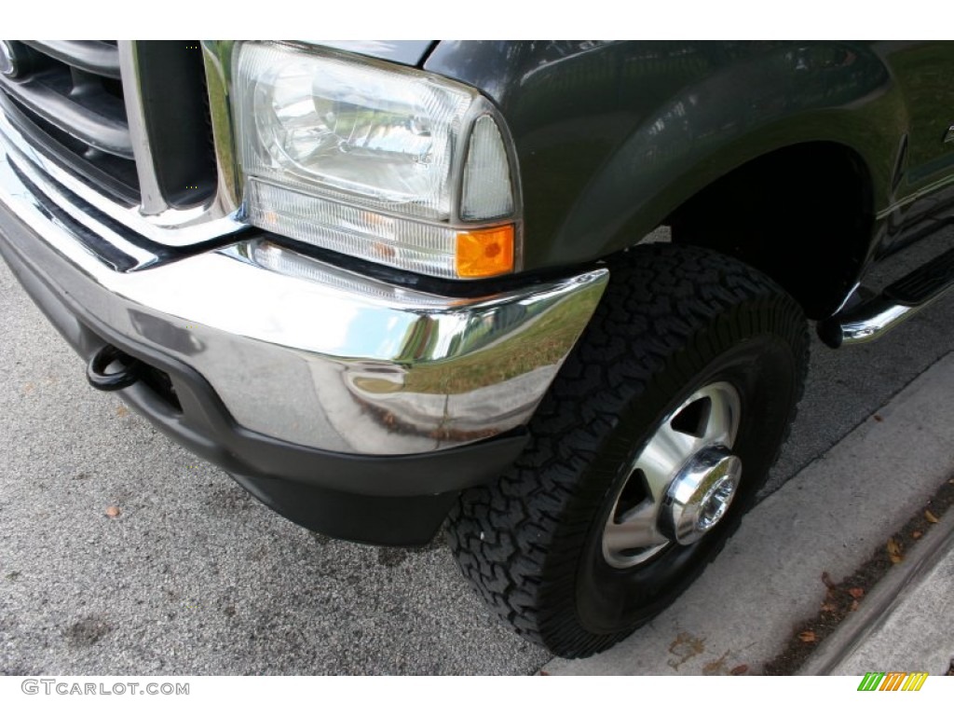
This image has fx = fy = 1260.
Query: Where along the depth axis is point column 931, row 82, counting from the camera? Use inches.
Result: about 86.4 in
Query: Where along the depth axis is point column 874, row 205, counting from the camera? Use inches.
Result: about 90.4 in
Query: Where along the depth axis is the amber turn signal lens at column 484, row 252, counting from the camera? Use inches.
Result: about 68.8 in
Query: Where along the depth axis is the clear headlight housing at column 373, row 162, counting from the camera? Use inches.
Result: about 68.6 in
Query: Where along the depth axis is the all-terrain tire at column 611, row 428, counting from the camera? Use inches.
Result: about 76.9 in
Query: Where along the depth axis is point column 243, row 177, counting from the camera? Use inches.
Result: about 71.5 in
